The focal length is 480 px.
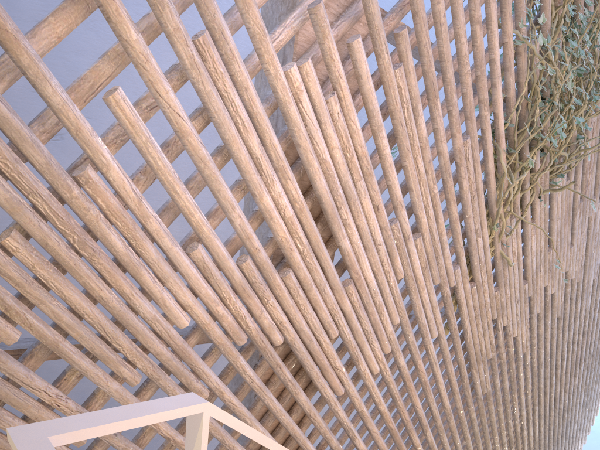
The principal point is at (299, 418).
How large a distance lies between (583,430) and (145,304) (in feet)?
16.6

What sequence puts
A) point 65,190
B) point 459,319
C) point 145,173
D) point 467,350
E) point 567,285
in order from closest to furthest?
1. point 65,190
2. point 145,173
3. point 467,350
4. point 567,285
5. point 459,319

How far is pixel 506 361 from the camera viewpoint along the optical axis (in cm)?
265

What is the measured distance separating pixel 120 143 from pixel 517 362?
2.37m

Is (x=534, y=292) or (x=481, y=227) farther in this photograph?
(x=534, y=292)

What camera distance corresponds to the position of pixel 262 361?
131 centimetres

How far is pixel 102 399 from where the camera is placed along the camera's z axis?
3.30 ft

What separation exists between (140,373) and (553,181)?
2.20 meters

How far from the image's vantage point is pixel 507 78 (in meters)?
1.53

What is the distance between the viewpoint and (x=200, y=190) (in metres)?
0.99

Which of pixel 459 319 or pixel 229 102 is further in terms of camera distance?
pixel 459 319

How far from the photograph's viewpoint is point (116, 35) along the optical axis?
0.74 meters

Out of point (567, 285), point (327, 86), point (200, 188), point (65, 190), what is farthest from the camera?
point (567, 285)

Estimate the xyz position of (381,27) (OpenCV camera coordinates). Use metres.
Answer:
(0.18, -0.88, 1.08)

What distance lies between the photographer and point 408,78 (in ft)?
3.98

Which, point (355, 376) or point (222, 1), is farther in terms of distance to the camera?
point (222, 1)

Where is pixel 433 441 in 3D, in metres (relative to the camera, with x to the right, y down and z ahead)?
(0.61, 0.10, 2.20)

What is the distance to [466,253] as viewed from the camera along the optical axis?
6.15 ft

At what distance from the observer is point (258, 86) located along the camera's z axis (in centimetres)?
114

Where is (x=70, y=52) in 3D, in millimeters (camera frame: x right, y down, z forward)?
(-931, -1486, 1956)

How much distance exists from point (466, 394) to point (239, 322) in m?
1.49

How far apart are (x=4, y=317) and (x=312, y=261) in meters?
0.69

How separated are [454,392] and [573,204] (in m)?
1.15
